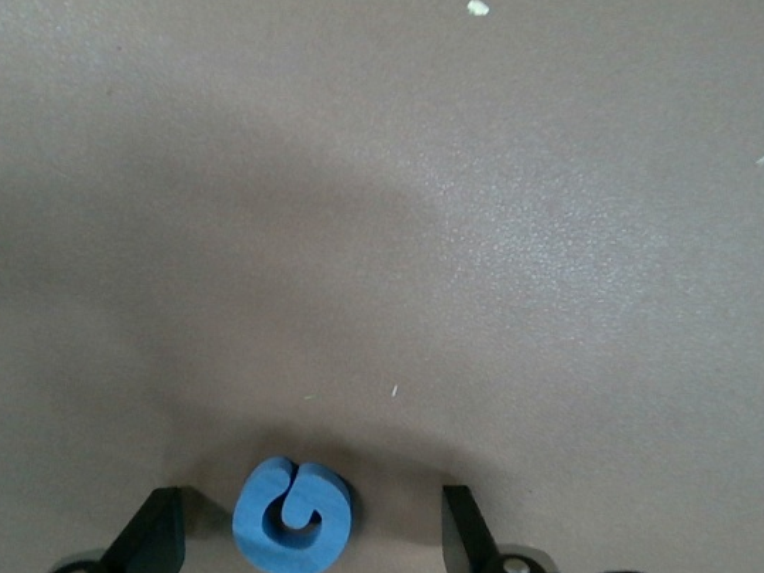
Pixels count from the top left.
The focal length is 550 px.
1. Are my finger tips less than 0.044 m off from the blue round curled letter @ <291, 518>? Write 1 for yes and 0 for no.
1
